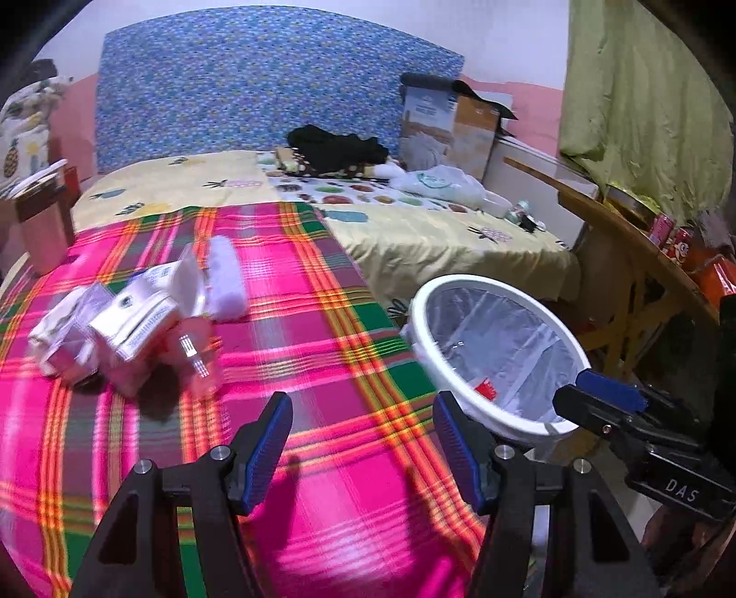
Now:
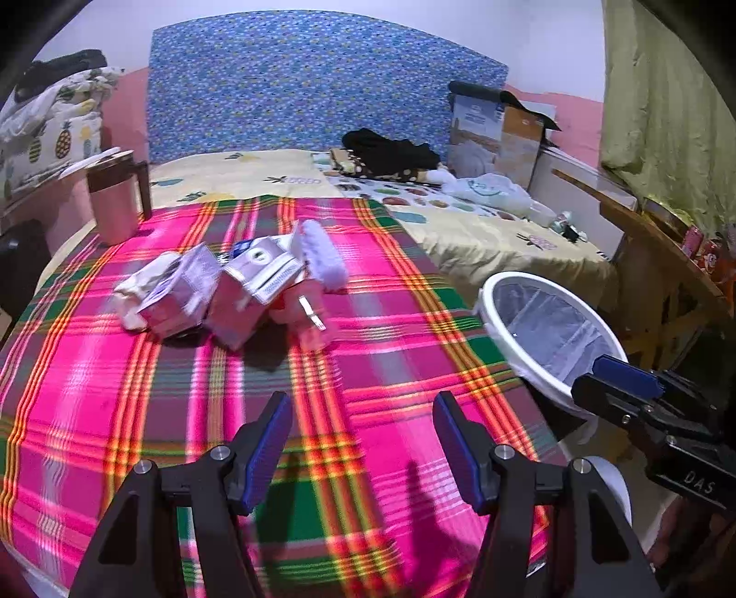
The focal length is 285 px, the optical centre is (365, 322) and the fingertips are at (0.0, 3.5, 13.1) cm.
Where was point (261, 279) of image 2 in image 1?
[126, 331]
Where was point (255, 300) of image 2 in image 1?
[119, 356]
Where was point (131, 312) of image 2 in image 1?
[43, 358]
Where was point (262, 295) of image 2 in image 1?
[127, 350]
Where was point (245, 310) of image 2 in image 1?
[117, 365]
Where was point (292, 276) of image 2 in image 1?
[163, 320]
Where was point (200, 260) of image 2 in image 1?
[93, 301]
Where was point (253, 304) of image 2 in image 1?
[120, 360]
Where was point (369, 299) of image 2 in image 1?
[274, 325]
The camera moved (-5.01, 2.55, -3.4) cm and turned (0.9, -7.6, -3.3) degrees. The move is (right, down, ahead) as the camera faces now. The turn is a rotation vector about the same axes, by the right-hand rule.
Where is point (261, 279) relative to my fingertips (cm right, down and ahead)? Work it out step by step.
Same point in image 1: (126, 331)
Lens distortion: too large to triangulate
Estimated depth ≈ 16.3 cm
Right of the camera ≈ -6.2 cm
Down from the camera ≈ -2.6 cm
From the fingertips = (right, down, depth) − fingertips = (-6.2, -2.6, 16.3) − (0.0, 3.5, 13.1) = (-6.2, -6.1, 3.2) cm
Between the fingers? no
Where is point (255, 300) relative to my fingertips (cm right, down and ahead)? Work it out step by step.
Same point in image 1: (119, 356)
Lens distortion: too large to triangulate
Estimated depth ≈ 16.0 cm
Right of the camera ≈ -6.5 cm
Down from the camera ≈ -1.3 cm
From the fingertips = (right, down, depth) − fingertips = (-6.5, -1.3, 16.0) − (0.0, 3.5, 13.1) = (-6.5, -4.8, 2.9) cm
Between the fingers? no
